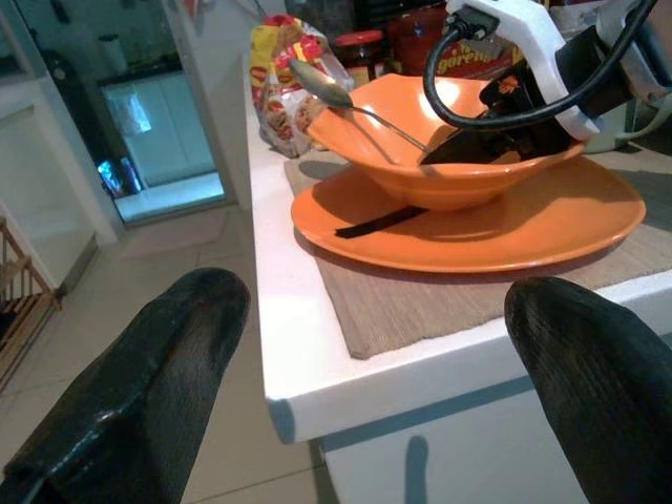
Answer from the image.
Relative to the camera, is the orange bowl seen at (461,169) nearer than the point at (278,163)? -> yes
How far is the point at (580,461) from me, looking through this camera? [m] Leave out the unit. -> 0.076
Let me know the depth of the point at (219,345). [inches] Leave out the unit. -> 3.4
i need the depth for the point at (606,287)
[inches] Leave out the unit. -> 8.7
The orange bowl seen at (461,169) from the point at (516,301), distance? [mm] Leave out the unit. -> 150
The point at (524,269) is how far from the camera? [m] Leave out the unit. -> 0.235
